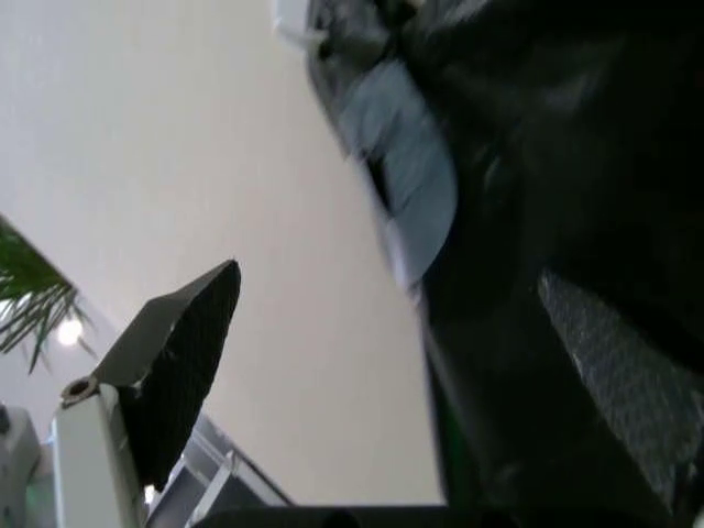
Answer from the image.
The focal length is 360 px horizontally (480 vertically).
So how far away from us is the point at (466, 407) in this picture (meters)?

By my estimate, the point at (466, 407) is 0.182 m from the camera.

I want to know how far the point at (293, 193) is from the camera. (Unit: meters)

From the viewpoint of this photo, the point at (293, 193) is 0.273 m away.

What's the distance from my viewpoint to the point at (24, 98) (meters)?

The depth of the point at (24, 98) is 0.403 m.

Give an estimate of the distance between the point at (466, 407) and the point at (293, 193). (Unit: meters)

From the point at (466, 407) to the point at (293, 193) it is 0.167 m.

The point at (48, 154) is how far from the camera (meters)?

The photo places the point at (48, 154) at a depth of 0.444 m.

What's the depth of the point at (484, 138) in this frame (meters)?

The photo places the point at (484, 138) at a depth of 0.154 m.

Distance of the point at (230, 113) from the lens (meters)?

The camera is separated from the point at (230, 113) by 0.269 m.

